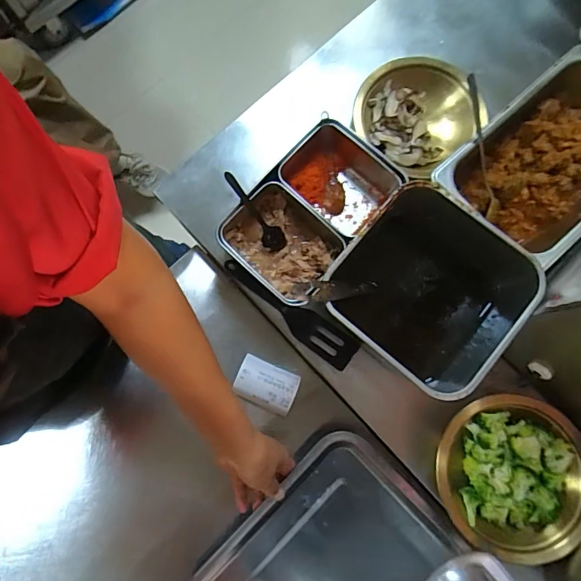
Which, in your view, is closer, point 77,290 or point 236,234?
point 77,290

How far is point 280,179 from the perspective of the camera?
51.9 cm

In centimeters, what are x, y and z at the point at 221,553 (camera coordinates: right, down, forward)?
(-8.3, 30.9, 50.5)

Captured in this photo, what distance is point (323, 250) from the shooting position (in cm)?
53.1

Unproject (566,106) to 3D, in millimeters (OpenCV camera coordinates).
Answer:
(353, -237, 553)

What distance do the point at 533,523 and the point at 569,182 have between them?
0.404m

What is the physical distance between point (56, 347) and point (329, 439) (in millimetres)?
331

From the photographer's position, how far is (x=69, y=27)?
54.56 inches

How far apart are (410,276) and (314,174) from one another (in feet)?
0.623

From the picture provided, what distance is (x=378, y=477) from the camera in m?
0.537

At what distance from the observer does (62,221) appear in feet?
0.835

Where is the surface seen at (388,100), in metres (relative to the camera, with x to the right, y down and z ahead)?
(0.132, -0.262, 0.575)

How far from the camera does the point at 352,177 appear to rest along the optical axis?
1.901 ft

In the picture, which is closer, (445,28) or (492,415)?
(492,415)

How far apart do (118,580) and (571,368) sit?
61.7 cm

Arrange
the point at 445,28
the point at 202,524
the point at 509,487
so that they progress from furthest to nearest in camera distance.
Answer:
the point at 445,28, the point at 202,524, the point at 509,487

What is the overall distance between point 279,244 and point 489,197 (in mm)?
270

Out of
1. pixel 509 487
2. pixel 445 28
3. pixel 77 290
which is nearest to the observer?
pixel 77 290

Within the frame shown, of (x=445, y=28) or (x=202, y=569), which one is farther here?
(x=445, y=28)

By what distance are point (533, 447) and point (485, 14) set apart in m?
0.620

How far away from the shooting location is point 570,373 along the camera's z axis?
0.540 meters

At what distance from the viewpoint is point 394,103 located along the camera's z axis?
569mm

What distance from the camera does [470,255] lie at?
20.95 inches
